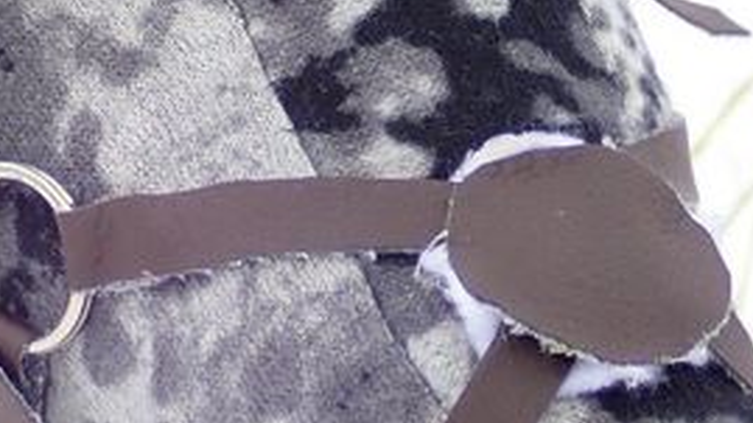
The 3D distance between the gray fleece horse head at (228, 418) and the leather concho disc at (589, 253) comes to 64 mm.
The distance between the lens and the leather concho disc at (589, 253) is 514 mm.
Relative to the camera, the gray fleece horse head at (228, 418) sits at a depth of 535 mm.
